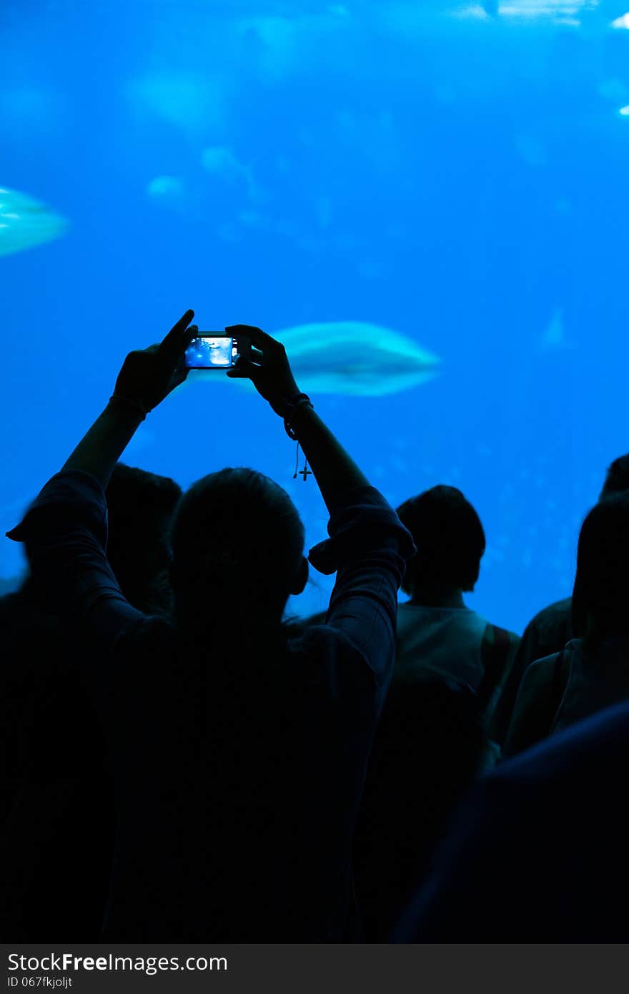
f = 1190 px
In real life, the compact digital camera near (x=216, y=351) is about 0.10 m long.
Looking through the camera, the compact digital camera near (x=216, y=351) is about 1.68 m away.
